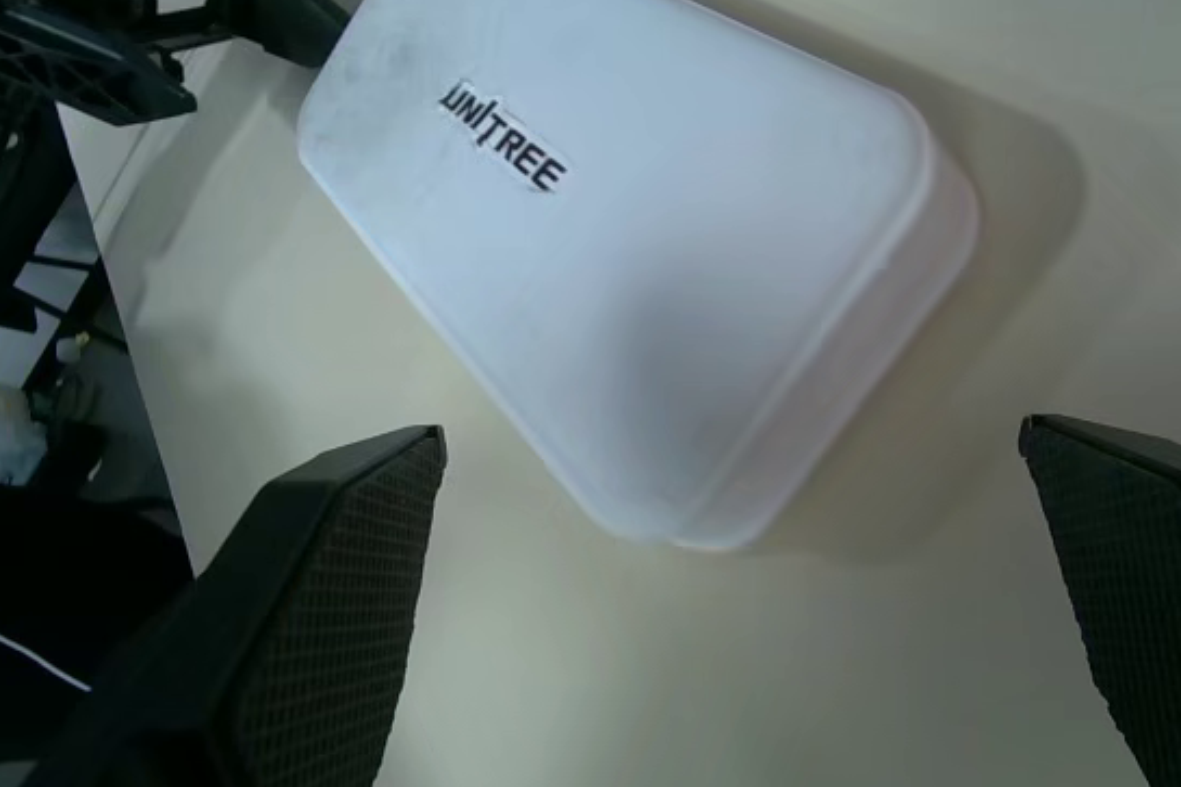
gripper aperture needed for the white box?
0.080 meters
